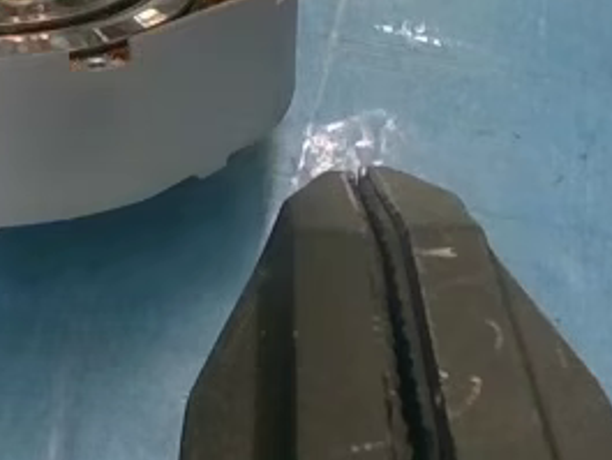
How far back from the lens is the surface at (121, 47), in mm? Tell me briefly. The camera sees the surface at (121, 47) at a depth of 108 mm.
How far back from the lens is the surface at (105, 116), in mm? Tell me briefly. The camera sees the surface at (105, 116) at a depth of 110 mm.
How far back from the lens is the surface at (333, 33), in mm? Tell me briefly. The camera sees the surface at (333, 33) at a depth of 187 mm.
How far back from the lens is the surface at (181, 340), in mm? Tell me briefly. The camera sees the surface at (181, 340) at a depth of 148 mm.
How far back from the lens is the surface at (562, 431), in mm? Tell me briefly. The camera sees the surface at (562, 431) at a depth of 67 mm.
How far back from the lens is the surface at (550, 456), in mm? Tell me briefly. The camera sees the surface at (550, 456) at a depth of 65 mm.
